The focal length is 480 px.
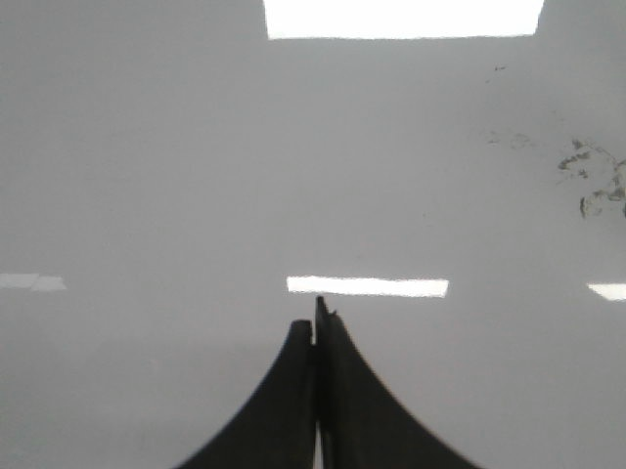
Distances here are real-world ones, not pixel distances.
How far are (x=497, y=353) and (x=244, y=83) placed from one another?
0.870 feet

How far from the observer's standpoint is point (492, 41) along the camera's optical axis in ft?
1.199

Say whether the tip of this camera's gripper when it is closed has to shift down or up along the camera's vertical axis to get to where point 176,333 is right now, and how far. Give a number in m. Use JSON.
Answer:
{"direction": "down", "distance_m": 0.045}

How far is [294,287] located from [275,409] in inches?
10.43

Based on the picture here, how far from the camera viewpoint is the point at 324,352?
0.313 ft

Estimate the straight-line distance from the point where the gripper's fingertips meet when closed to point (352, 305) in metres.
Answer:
0.223

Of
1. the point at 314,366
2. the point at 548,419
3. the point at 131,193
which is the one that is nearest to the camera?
the point at 314,366

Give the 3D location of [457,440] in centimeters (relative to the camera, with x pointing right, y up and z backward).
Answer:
(9.7, -14.3, -31.9)

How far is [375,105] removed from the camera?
1.184 feet

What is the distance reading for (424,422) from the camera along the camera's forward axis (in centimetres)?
32.2

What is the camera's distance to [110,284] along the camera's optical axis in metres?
0.345

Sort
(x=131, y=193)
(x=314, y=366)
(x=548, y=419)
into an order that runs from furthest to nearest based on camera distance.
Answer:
(x=131, y=193)
(x=548, y=419)
(x=314, y=366)

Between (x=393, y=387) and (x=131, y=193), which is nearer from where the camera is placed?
(x=393, y=387)

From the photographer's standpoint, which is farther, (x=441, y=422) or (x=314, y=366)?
(x=441, y=422)

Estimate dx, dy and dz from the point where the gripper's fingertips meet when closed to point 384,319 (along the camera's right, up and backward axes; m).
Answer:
(0.049, -0.035, -0.217)

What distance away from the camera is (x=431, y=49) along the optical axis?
366 mm

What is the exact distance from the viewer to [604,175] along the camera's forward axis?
345 mm

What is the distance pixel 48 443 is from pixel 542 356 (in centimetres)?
33.8

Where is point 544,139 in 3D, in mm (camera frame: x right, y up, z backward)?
(169, 61, -351)

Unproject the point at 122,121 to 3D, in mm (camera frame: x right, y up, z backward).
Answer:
(-141, 77, -365)

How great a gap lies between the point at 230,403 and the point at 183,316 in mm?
68

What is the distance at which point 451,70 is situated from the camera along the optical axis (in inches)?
14.29

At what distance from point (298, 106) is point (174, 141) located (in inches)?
3.81

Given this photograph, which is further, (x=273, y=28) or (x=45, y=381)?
(x=273, y=28)

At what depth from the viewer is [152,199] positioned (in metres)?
0.354

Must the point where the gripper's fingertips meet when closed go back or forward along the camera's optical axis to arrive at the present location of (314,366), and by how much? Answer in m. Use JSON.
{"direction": "back", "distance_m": 0.026}

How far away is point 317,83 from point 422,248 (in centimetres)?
14.6
